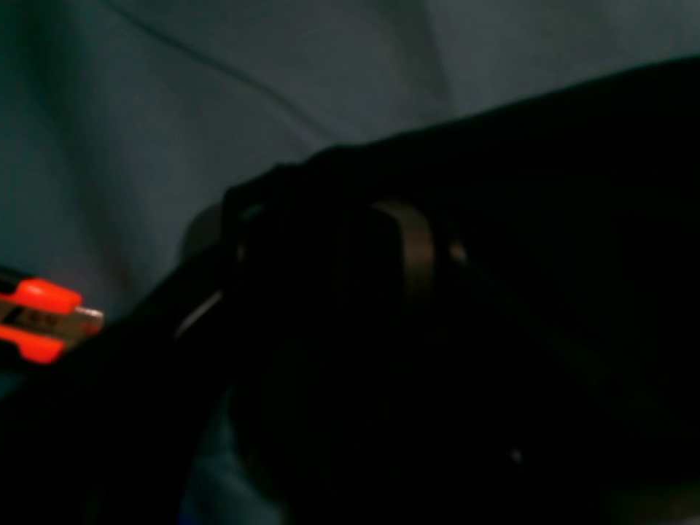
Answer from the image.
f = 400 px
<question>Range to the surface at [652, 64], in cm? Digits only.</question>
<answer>16.1</answer>
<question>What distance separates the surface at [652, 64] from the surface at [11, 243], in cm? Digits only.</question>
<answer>27.2</answer>
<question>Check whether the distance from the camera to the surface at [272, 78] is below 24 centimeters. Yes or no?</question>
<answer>yes</answer>
